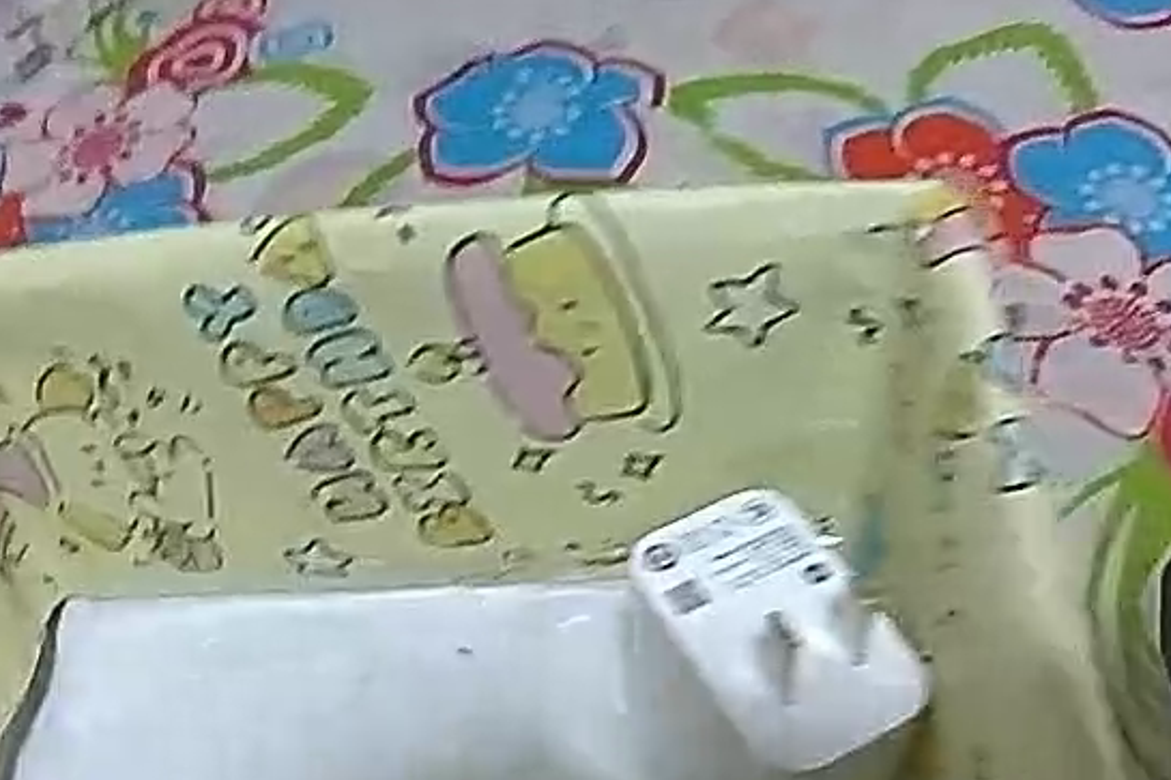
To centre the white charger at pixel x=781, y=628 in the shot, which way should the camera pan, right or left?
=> Right.
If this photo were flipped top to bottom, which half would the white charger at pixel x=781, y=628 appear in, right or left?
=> Right.
